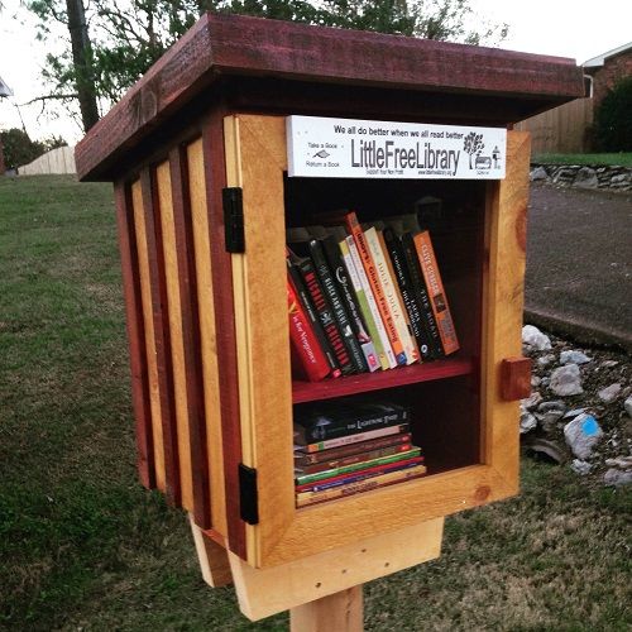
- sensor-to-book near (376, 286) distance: 1.45 m
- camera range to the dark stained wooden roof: 1.21 m
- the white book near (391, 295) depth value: 1.46 m
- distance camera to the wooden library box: 1.25 m
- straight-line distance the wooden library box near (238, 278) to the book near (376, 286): 0.26 m
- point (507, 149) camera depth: 1.41 m
